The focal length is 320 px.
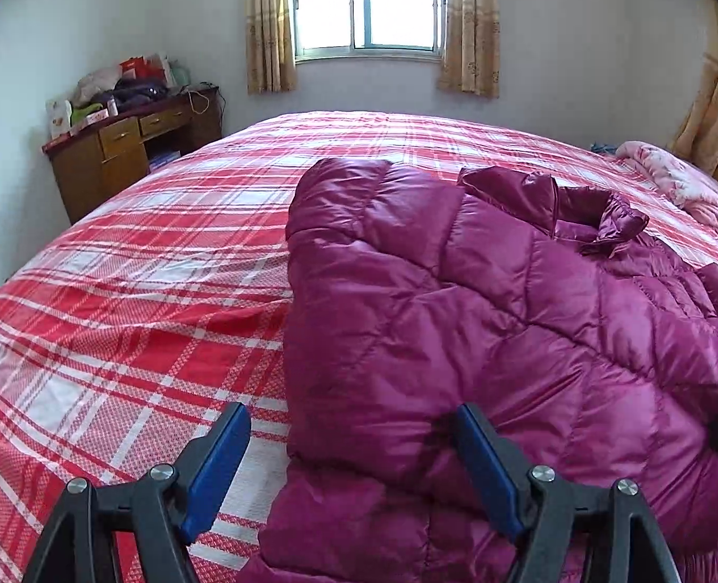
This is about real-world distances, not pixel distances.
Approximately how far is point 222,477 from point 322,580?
4.6 centimetres

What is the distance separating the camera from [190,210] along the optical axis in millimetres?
362

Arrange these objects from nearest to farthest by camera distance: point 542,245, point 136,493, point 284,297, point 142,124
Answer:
point 136,493
point 542,245
point 284,297
point 142,124

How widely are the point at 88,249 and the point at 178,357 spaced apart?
0.888ft

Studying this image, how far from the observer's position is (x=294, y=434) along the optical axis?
0.11m

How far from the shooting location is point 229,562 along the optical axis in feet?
0.29

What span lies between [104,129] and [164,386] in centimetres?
164.7

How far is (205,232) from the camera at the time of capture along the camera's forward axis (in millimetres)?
316

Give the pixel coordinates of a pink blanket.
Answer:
[688, 195]

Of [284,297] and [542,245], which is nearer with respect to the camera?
[542,245]

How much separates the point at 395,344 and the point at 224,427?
0.06 meters

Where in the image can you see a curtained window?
[373,6]

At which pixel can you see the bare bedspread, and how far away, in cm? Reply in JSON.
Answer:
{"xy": [110, 326], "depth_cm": 19.2}

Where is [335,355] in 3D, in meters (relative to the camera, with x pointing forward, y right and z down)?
(0.110, -0.008, 0.022)

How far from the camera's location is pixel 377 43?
1620 mm

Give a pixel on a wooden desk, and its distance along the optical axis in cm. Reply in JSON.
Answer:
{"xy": [132, 152], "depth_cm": 126.4}

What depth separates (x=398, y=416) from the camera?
9.9 centimetres

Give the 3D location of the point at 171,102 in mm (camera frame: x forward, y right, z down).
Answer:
(1461, -1100, -1172)

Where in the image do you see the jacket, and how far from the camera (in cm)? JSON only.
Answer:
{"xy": [479, 326], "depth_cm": 11.5}

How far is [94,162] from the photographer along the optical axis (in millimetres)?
1087

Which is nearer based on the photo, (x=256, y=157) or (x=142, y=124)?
(x=256, y=157)

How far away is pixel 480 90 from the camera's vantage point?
4.993 feet
